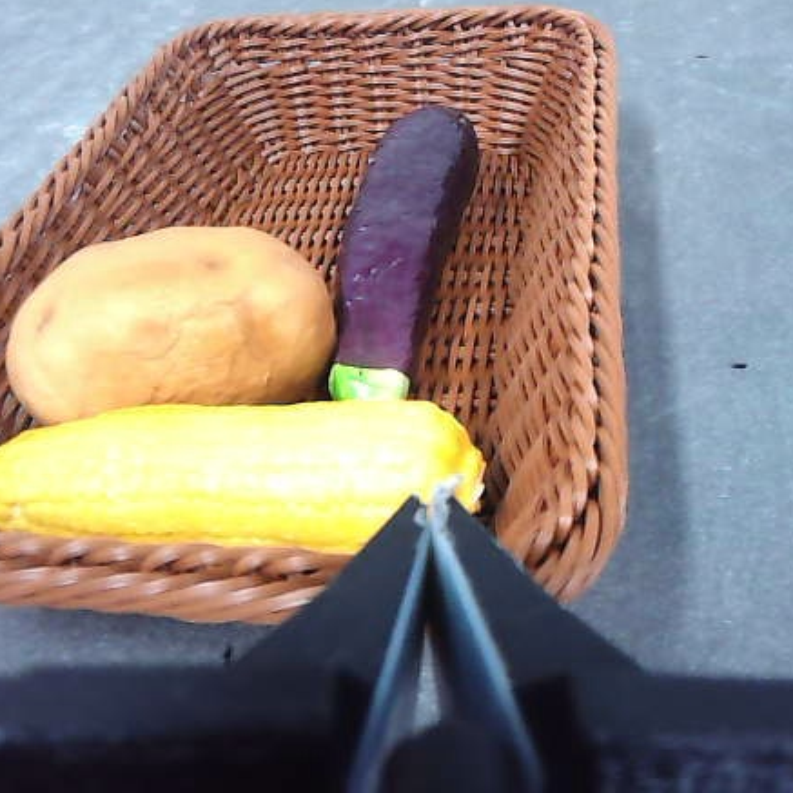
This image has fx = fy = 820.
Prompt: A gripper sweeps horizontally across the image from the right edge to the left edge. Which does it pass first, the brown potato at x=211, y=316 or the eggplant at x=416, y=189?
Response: the eggplant

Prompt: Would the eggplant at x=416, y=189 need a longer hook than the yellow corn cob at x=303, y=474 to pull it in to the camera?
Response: yes

